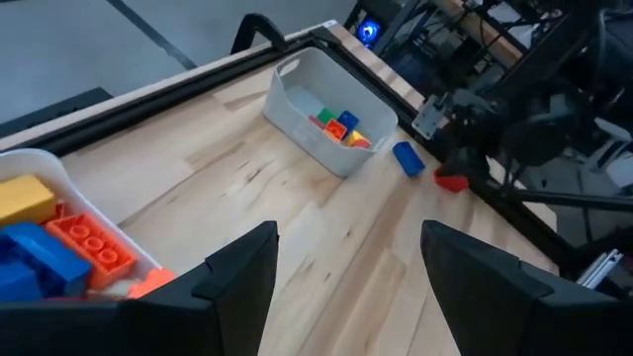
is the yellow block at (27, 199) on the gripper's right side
no
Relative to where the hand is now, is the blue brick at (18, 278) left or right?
left
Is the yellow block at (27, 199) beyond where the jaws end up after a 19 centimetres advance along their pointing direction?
no
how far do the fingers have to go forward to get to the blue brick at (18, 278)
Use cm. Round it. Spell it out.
eight centimetres
